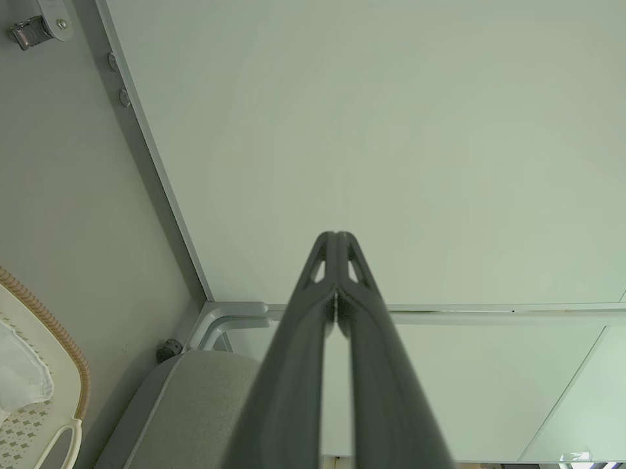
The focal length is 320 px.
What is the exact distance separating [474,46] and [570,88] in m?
0.193

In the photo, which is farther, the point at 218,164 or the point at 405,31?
the point at 218,164

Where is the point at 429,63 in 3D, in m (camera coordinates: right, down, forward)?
(0.210, -0.309, 0.566)

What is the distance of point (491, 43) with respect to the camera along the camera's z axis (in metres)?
0.532

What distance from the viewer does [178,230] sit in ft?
2.882

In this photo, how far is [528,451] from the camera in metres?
1.030

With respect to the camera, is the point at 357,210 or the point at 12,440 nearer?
the point at 12,440

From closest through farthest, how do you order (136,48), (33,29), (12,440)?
(12,440)
(33,29)
(136,48)

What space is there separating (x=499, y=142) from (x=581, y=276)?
40.6 centimetres

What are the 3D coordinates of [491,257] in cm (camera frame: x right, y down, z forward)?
(42.0, 5.4, 72.1)

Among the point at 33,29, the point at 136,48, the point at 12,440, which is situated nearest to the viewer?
the point at 12,440

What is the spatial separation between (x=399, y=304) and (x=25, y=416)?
74.3cm

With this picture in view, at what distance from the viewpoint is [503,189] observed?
0.644 m

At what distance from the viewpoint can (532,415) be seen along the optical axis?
0.945 metres

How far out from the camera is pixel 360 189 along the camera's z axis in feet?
2.300

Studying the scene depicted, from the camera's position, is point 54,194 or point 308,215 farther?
point 308,215

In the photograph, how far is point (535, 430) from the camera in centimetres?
97.8

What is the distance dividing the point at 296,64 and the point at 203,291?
69.6cm

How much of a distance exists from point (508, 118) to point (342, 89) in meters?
0.319

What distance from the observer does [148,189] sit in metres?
0.809

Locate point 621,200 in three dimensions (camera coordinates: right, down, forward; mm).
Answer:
(642, -71, 612)

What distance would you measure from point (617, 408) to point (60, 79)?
65.85 inches

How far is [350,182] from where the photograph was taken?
2.290 feet
